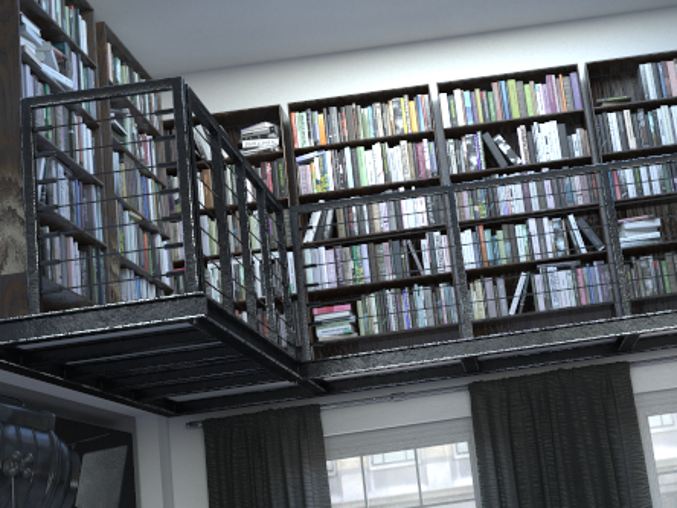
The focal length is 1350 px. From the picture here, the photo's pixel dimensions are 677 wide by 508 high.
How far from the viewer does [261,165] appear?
318 inches

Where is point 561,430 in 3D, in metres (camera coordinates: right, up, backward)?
(1.28, -1.01, -7.73)

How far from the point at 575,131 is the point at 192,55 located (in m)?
2.37

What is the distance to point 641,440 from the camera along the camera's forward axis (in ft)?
25.2

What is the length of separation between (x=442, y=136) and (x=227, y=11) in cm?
155

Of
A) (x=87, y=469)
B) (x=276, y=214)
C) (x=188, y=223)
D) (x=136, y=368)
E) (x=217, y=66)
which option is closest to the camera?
(x=87, y=469)

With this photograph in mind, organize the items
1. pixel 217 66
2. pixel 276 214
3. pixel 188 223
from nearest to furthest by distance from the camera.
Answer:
pixel 188 223, pixel 276 214, pixel 217 66

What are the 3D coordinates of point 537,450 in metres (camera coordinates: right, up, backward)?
(1.13, -1.12, -7.72)

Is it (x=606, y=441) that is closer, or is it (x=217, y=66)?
(x=606, y=441)

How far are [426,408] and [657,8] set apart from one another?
2.84 meters

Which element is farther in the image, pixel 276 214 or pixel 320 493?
pixel 320 493

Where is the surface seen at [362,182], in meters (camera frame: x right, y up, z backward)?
(0.14, 0.42, -7.98)

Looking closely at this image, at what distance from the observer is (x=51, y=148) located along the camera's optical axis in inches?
222

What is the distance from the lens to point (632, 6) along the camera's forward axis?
26.7 ft

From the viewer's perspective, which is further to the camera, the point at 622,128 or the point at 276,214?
the point at 622,128

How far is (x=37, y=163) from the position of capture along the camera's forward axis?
548 centimetres

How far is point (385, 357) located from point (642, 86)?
7.61ft

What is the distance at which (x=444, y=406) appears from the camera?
793cm

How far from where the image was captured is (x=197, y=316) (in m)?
4.95

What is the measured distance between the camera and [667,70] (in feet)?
25.8

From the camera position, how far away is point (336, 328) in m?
7.84

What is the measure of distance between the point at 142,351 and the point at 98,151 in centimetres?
113

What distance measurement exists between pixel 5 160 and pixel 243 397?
10.2ft
